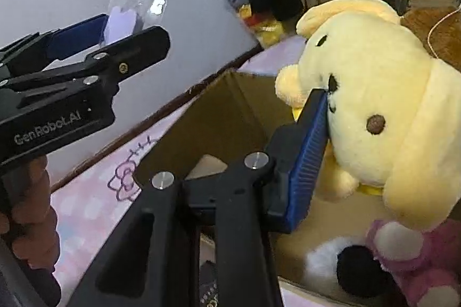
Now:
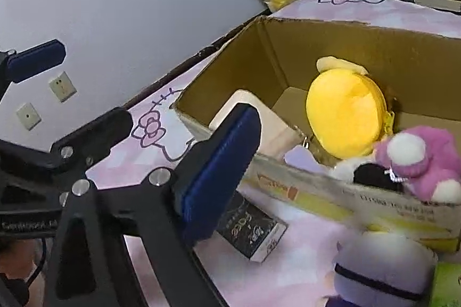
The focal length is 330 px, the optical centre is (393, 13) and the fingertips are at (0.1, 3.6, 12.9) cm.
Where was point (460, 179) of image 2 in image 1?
[460, 284]
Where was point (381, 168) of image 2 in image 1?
[370, 253]
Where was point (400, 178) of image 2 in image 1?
[390, 271]
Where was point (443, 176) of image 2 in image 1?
[440, 278]
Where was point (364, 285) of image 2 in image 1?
out of view
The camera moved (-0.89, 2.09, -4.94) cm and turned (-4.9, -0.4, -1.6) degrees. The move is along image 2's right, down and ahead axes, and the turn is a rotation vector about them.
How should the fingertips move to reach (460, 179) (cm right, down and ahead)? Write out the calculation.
Match in image 1: (460, 284)
Lens distortion: too large to triangulate
Estimated depth ≈ 17.3 cm
Right of the camera ≈ 3.9 cm
Down from the camera ≈ 9.8 cm
From the fingertips = (right, down, depth) - fingertips = (3.9, 9.8, 17.3) - (0.1, 3.6, 12.9) = (3.8, 6.2, 4.4) cm
Is that point where the fingertips would close? no
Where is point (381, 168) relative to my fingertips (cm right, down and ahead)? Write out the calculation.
Match in image 1: (370, 253)
Lens distortion: too large to triangulate
Estimated depth ≈ 21.6 cm
Right of the camera ≈ -0.9 cm
Down from the camera ≈ 11.1 cm
From the fingertips = (right, down, depth) - fingertips = (-0.9, 11.1, 21.6) - (0.1, 3.6, 12.9) = (-1.0, 7.5, 8.7) cm
Is that point where the fingertips would close? no
